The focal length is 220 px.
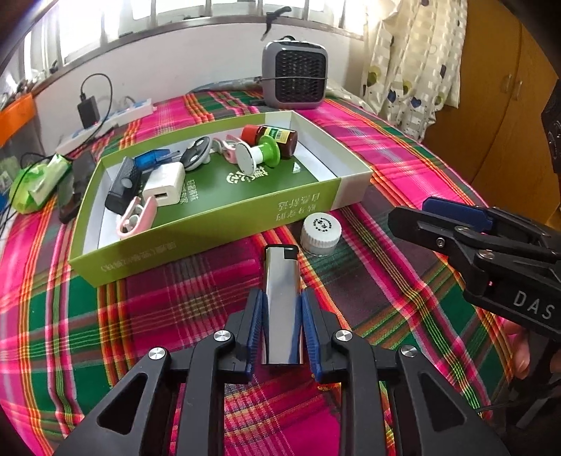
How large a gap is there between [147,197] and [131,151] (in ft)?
0.264

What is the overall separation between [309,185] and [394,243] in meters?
0.087

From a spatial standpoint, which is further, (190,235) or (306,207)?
(306,207)

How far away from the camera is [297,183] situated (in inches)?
7.61

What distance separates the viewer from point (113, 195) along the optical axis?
138mm

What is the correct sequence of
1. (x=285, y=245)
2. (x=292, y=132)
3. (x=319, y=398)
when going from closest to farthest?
(x=319, y=398), (x=285, y=245), (x=292, y=132)

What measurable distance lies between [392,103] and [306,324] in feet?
2.431

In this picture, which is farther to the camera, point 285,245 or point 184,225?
point 285,245

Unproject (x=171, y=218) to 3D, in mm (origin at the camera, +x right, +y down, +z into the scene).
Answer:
(-87, -16, 158)

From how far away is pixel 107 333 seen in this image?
0.322 feet

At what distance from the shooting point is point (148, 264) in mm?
125

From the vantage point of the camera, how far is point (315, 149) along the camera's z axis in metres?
0.222

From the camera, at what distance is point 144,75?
0.336m

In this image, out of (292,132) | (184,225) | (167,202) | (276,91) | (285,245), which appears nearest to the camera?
(184,225)

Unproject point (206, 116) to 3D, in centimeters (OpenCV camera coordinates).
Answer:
(-11.4, -19.0, 28.5)

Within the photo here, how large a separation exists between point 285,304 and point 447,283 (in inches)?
5.42

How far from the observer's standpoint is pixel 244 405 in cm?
8.6

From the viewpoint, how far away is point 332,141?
0.191 metres

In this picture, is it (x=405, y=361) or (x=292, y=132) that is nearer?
(x=405, y=361)

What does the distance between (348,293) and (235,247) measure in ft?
0.270

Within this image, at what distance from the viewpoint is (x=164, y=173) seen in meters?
0.164

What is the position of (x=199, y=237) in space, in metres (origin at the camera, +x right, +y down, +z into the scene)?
(-0.050, -0.001, 0.129)

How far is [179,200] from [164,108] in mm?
347
